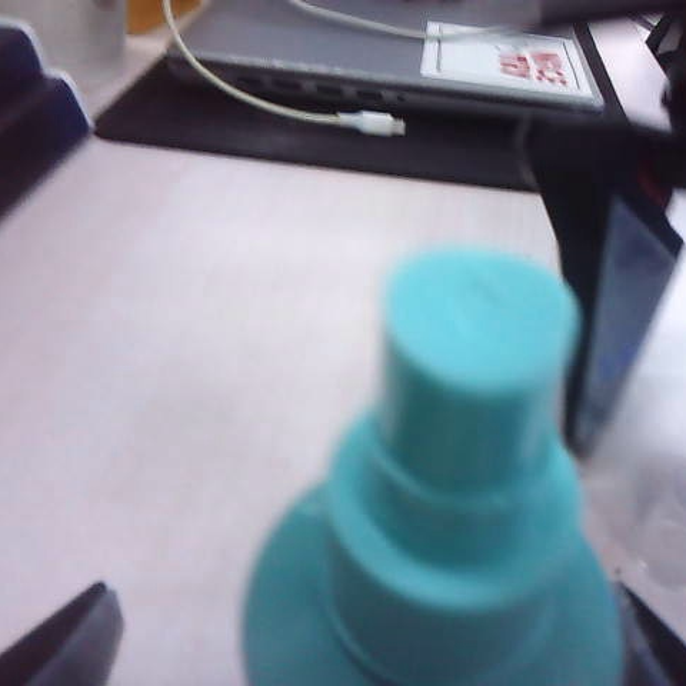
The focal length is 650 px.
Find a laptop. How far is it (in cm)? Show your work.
Pixel: (280, 50)
Opposite edges: (197, 57), (586, 57)
Size in the image = 586 - 197 = 389 px
Actual size ≈ 20.6 cm
Distance = focal length * actual size / size in the image = 650 * 20.6 / 389 = 34.4 cm
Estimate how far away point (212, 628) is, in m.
0.140
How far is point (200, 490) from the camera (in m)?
0.165
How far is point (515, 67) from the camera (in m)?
0.338
